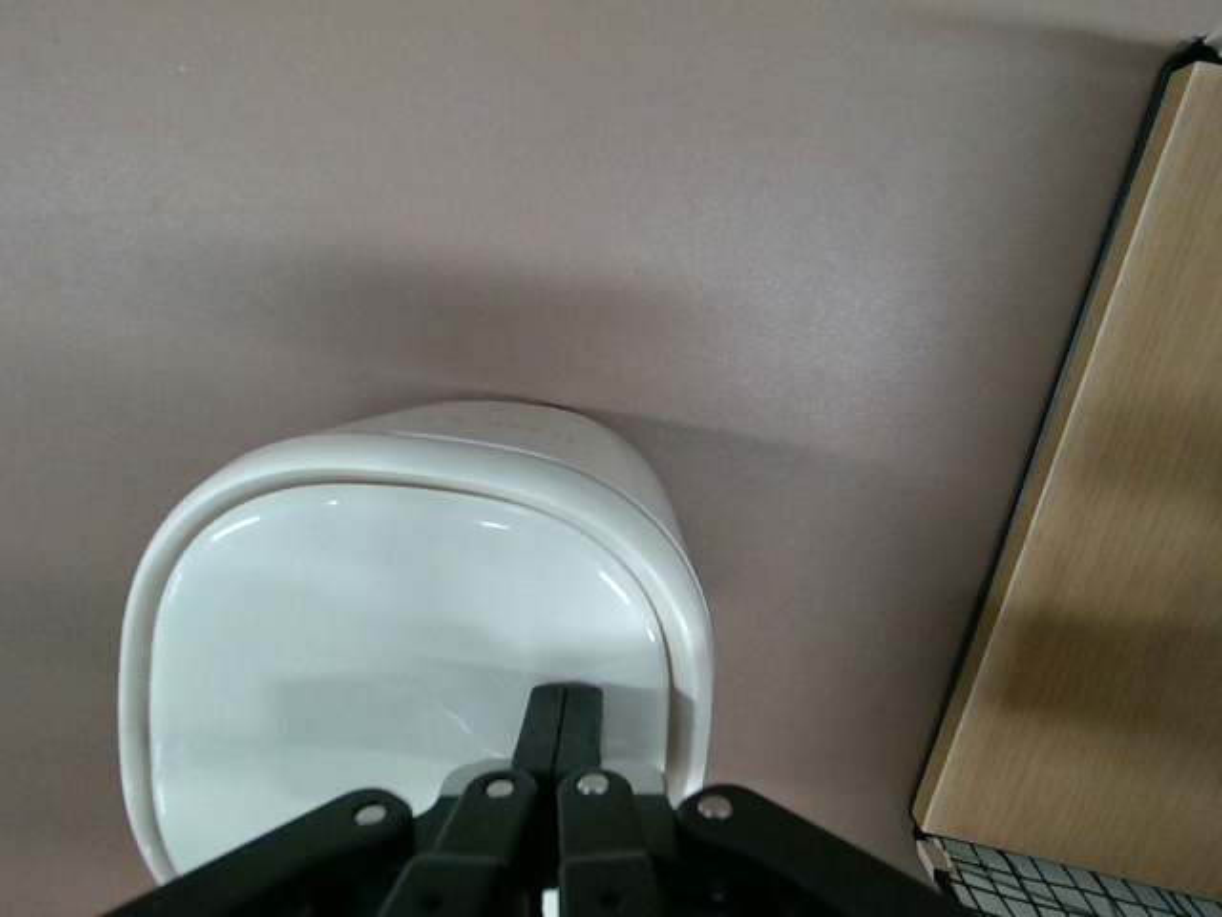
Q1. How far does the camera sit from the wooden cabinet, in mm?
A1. 280

